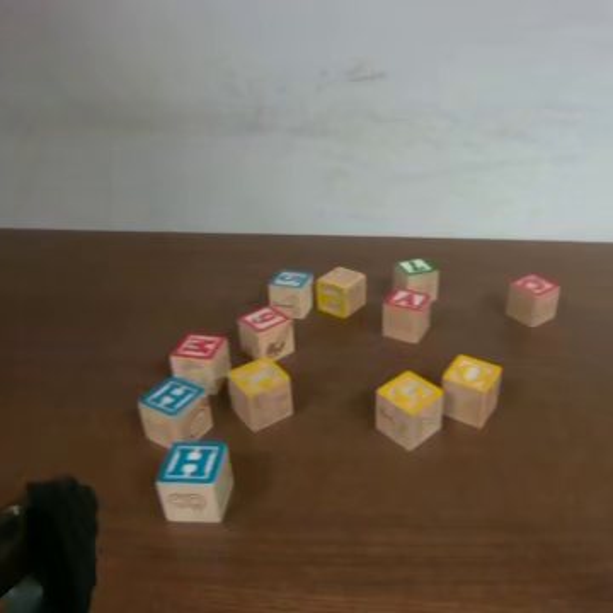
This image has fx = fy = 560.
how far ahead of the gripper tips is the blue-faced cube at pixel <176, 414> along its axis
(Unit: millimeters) 196 mm.
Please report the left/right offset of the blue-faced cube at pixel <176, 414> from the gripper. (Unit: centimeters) Left: 11.5 cm.
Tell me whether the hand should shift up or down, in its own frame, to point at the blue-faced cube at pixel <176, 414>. Down.
